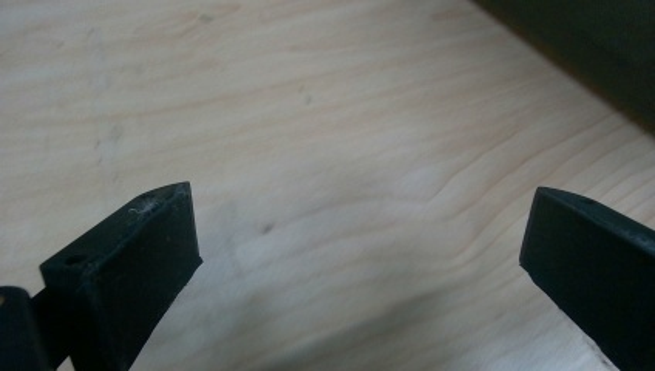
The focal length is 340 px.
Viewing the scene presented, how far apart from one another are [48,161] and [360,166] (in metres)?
0.136

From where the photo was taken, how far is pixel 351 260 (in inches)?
4.95

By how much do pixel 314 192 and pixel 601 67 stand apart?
0.577 ft

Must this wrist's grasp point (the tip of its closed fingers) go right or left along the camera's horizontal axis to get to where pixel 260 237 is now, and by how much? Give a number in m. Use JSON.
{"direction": "left", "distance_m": 0.036}

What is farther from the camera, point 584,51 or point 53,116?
point 584,51

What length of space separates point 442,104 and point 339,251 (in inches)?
3.66

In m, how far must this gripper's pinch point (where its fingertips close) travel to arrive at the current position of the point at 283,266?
0.036

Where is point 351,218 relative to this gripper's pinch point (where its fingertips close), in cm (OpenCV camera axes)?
(0.0, 0.6, 2.1)

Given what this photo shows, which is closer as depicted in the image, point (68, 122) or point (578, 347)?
point (578, 347)

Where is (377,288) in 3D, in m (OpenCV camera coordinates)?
(0.018, 0.037, 0.121)

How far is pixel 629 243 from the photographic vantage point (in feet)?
0.199

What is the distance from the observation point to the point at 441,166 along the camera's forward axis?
0.148m

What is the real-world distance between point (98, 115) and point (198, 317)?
11.2cm

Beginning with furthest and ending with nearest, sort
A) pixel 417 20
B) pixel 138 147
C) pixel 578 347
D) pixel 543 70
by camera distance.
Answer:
pixel 417 20 > pixel 543 70 > pixel 138 147 > pixel 578 347

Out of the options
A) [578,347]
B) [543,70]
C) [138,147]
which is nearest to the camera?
[578,347]

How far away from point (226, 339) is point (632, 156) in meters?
0.190

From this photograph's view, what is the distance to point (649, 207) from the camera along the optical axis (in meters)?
0.140

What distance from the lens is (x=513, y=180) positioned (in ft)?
0.476

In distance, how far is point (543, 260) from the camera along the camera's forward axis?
8.0 cm

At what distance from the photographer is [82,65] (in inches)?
6.93

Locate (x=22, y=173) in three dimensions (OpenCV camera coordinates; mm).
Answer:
(-130, -5, 141)

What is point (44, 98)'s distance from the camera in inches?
6.44

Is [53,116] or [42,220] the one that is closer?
[42,220]

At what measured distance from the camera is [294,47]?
0.613 feet

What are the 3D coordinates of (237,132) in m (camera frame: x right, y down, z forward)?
(-0.042, -0.025, 0.155)

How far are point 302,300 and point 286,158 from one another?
0.201ft

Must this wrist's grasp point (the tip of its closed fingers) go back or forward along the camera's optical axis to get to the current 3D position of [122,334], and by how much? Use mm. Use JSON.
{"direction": "back", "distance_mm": 54}
